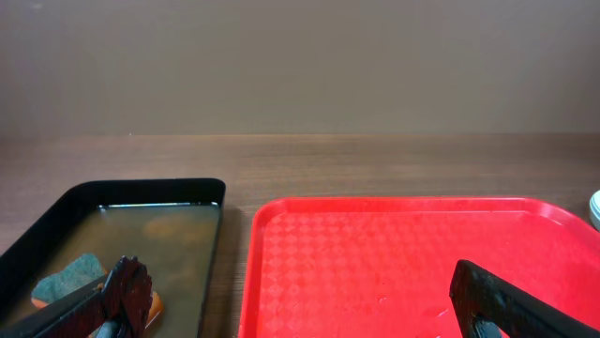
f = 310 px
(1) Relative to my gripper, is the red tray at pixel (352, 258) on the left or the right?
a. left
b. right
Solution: b
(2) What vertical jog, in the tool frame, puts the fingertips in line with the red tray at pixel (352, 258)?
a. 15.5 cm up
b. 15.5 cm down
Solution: b
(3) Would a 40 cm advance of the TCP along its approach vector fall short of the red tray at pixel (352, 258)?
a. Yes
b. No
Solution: b
